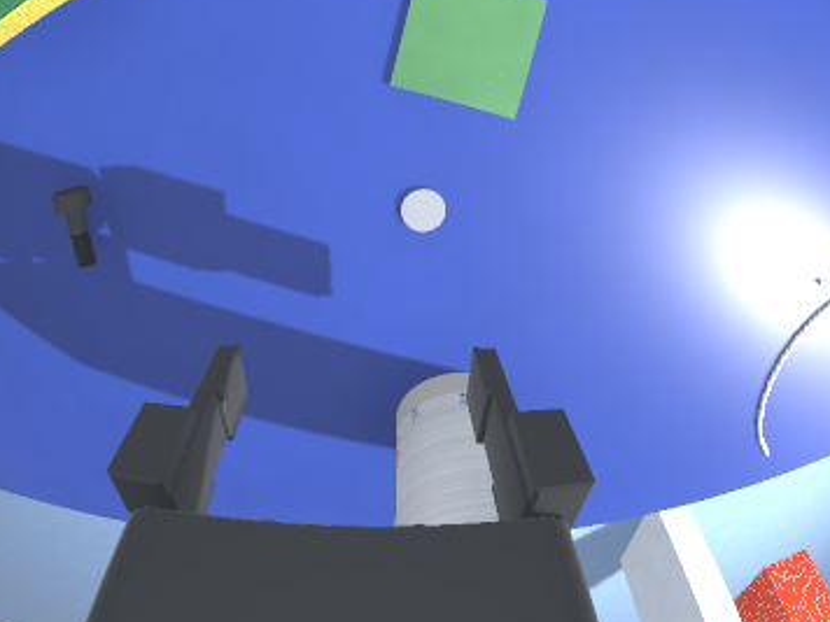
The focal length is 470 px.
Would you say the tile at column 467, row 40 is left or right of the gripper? right
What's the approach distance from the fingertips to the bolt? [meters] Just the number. 0.038
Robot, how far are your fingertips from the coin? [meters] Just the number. 0.070
